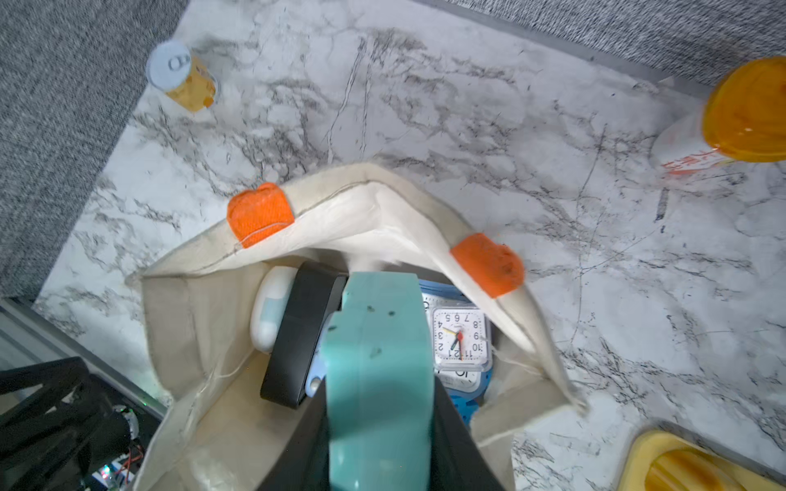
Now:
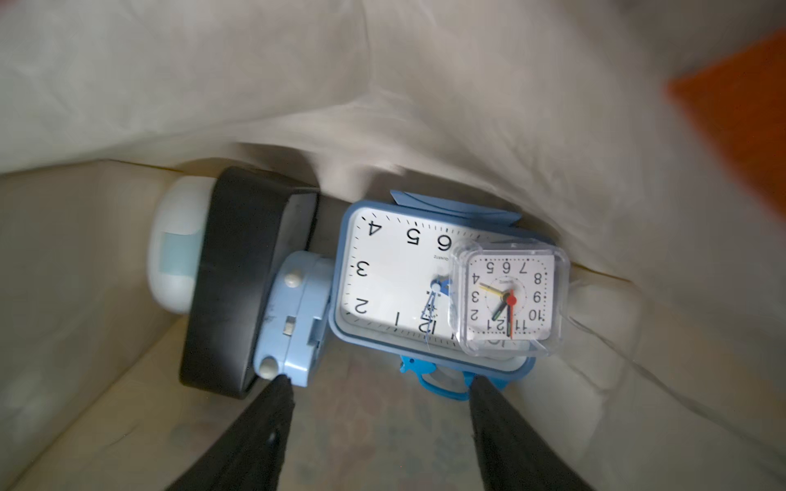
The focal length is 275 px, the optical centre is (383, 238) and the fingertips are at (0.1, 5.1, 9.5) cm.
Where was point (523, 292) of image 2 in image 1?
[468, 333]
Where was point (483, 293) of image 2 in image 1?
[445, 333]
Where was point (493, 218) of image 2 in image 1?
[452, 291]
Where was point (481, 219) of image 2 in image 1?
[443, 291]
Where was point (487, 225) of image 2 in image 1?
[446, 294]
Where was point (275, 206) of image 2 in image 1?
[328, 283]
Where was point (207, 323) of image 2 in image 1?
[284, 353]
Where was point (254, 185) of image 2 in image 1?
[317, 271]
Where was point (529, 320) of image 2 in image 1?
[473, 350]
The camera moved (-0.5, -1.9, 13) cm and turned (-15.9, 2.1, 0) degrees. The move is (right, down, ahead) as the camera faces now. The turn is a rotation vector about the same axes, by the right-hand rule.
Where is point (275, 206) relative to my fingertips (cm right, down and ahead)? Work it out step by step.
Match in image 1: (328, 283)
Lens distortion: small
With the camera's turn undone = (328, 283) rotated by (15.9, -2.1, 0) degrees = (318, 206)
Disparity in x = 318 - 275 = 43 px
Pixels from centre = 318 - 383 = -65 px
Depth = (focal length × move right - pixels from centre × move ahead) / disparity = (275 × (-0.5) - (-65) × 13) / 43 = (-137.5 - (-845)) / 43 = 707.5 / 43 = 16.5 cm
Right of the camera = (x - centre x) × depth / focal length = (275 - 383) × 16.5 / 275 = -6.5 cm
Down from the camera = (y - centre y) × depth / focal length = (206 - 238) × 16.5 / 275 = -1.9 cm
Offset = (right, down, depth) - fingertips = (-6.5, -1.9, 16.5) - (0.1, 5.1, 9.5) = (-6.6, -7.0, 7.0) cm
If I closed now, would that point be between the fingertips? no
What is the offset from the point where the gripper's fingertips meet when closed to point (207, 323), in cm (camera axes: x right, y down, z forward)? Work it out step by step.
Match in image 1: (284, 353)
Lens distortion: small
With the camera's turn undone = (284, 353) rotated by (15.9, -2.1, 0) degrees = (280, 272)
Disparity in x = 280 - 207 = 73 px
Pixels from centre = 280 - 383 = -103 px
Depth = (focal length × move right - pixels from centre × move ahead) / disparity = (275 × (-0.5) - (-103) × 13) / 73 = (-137.5 - (-1339)) / 73 = 1201.5 / 73 = 16.5 cm
Right of the camera ≈ -10.6 cm
Down from the camera ≈ 4.7 cm
Offset = (right, down, depth) - fingertips = (-10.6, 4.7, 16.5) - (0.1, 5.1, 9.5) = (-10.7, -0.4, 7.0) cm
If I closed now, would that point be between the fingertips? no
